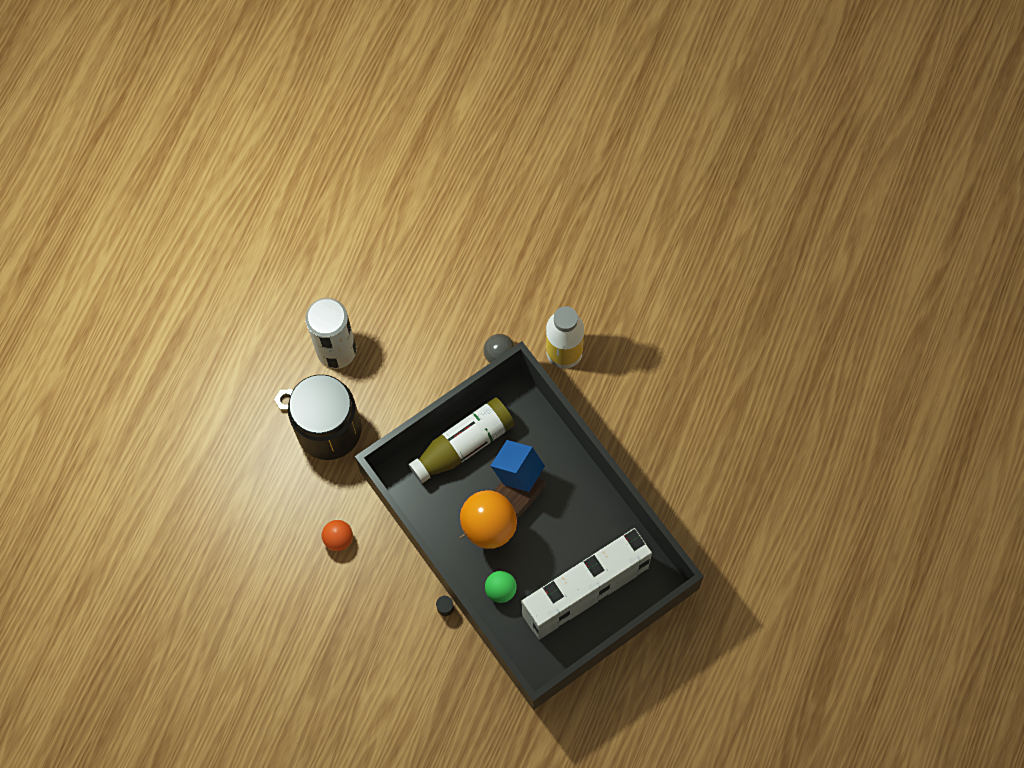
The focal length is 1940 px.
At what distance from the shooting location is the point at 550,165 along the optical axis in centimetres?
263.9

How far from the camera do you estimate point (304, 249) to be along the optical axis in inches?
102.59

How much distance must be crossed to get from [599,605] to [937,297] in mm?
614

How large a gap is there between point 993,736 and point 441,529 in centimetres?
73.3

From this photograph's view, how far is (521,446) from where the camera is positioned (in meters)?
2.437

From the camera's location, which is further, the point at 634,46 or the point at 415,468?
the point at 634,46

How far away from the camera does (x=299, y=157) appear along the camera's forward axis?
8.687 ft

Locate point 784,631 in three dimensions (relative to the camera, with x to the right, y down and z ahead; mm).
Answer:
(342, 311, 2437)

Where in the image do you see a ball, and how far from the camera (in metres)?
(500, 586), 2.417 metres

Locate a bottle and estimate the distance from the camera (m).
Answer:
[564, 338], 2.451 m

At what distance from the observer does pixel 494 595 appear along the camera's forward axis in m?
2.420

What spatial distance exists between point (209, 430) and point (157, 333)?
154mm

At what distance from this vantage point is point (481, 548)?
8.111ft

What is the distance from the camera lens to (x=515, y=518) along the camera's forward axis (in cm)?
240.8

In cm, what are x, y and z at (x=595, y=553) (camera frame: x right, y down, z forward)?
(10.2, 20.7, 237.3)

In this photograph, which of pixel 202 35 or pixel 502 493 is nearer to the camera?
pixel 502 493

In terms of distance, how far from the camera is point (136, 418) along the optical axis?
2.536m

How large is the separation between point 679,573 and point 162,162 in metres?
0.898
